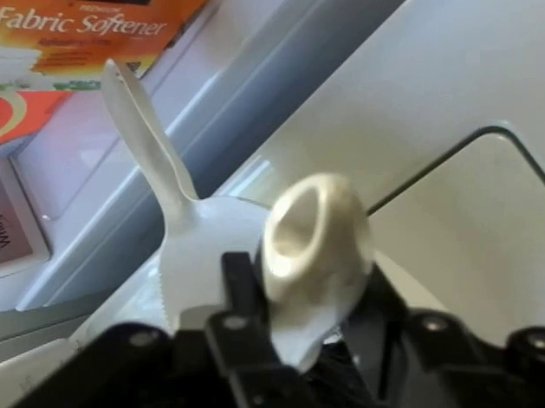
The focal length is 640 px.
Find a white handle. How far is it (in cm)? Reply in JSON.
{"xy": [315, 252], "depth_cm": 14.7}
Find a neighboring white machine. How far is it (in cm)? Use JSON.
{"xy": [519, 118], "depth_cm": 33.9}
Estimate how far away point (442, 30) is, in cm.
36.1
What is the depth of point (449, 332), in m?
0.124
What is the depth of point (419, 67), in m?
0.375
